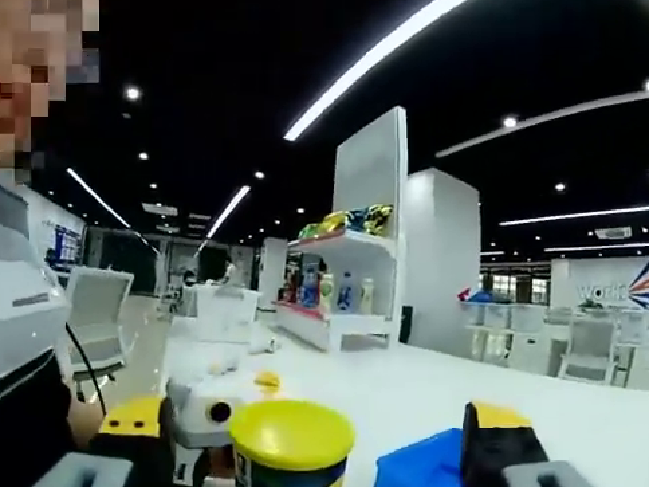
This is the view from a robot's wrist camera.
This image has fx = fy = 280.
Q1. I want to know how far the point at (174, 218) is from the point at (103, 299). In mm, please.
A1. Approx. 5429 mm

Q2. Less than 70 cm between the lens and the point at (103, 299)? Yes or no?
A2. No

